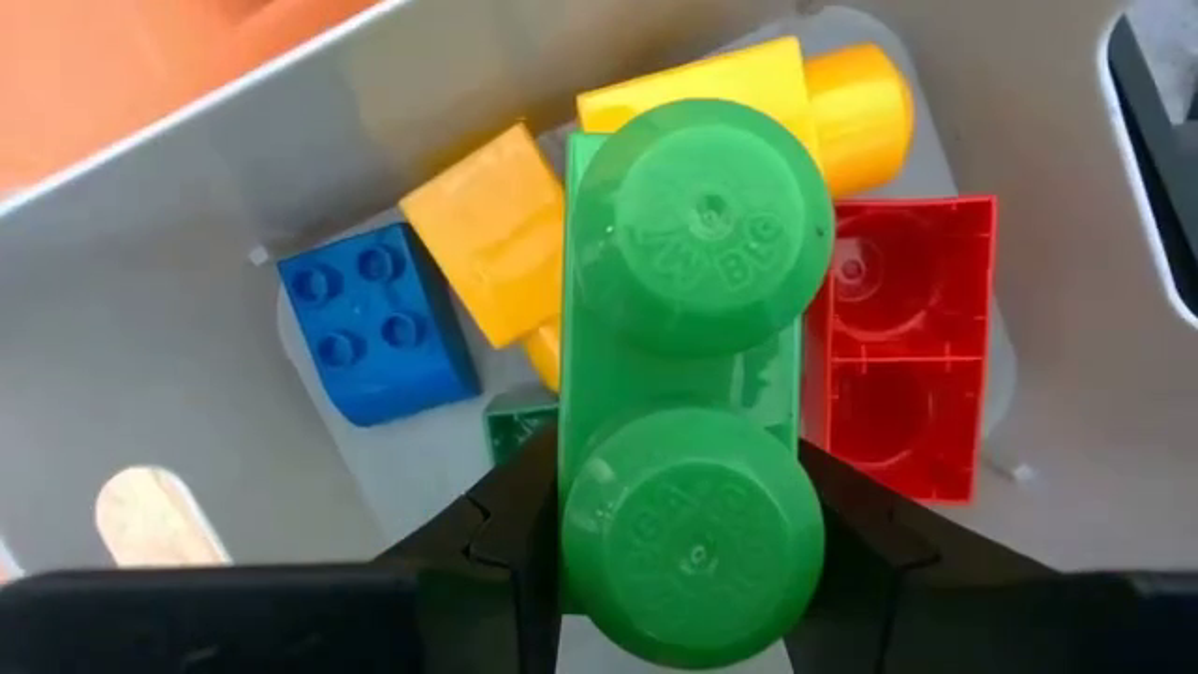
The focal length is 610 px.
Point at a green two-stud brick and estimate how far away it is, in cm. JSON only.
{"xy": [693, 375], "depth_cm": 7.5}
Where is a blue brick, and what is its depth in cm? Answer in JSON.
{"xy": [367, 322], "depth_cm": 14.1}
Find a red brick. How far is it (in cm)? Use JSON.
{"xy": [910, 337], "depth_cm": 12.9}
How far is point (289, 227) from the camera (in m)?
0.137
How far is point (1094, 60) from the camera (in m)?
0.099
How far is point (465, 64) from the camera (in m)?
0.098
